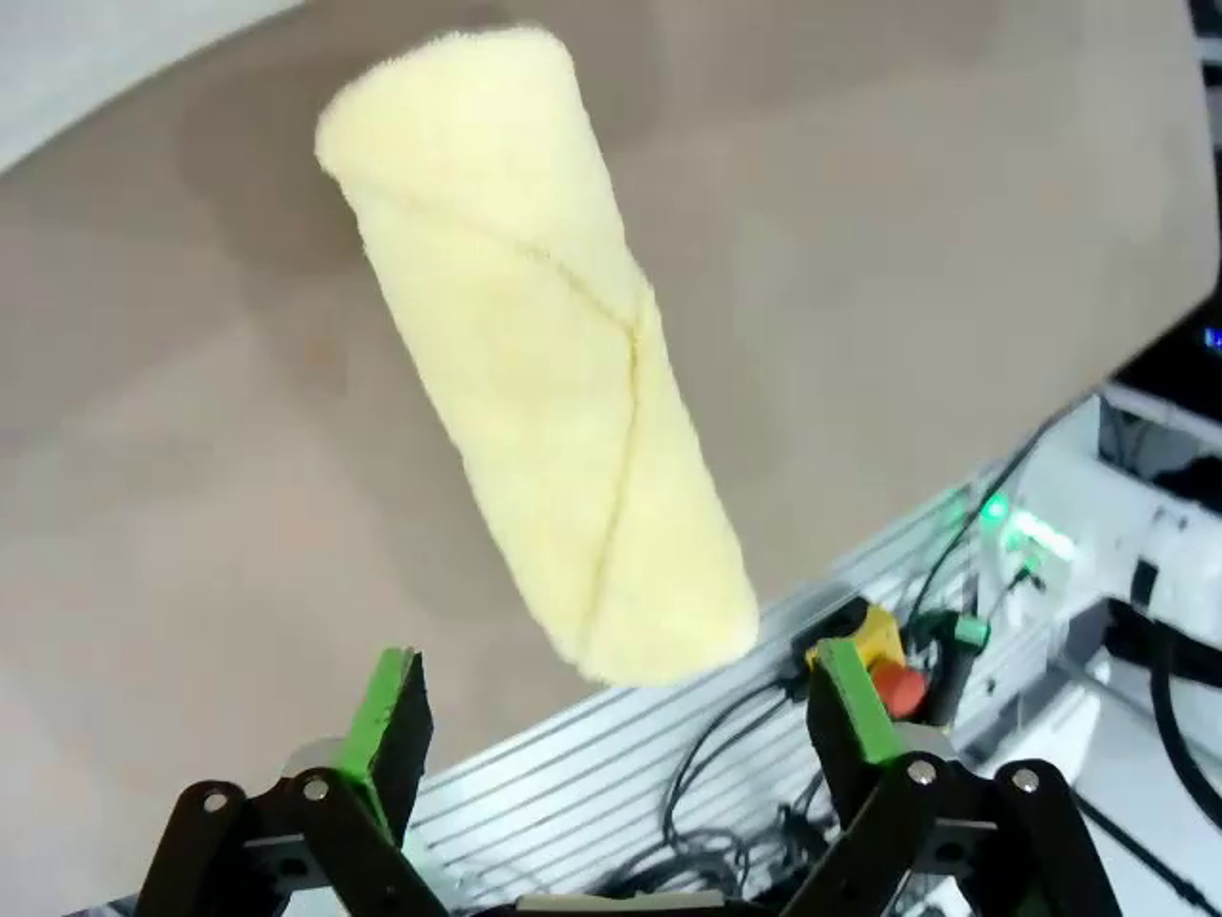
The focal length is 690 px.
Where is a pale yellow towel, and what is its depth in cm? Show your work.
Position in the image: (541, 507)
Opposite edges: (432, 404), (662, 322)
Size in the image = sqrt((662 - 432)^2 + (404 - 322)^2) = 244 px
Actual size: about 7.4 cm
Depth = focal length * actual size / size in the image = 690 * 7.4 / 244 = 20.9 cm
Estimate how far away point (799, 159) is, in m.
0.266
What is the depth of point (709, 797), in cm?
58.8
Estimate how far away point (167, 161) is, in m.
0.178
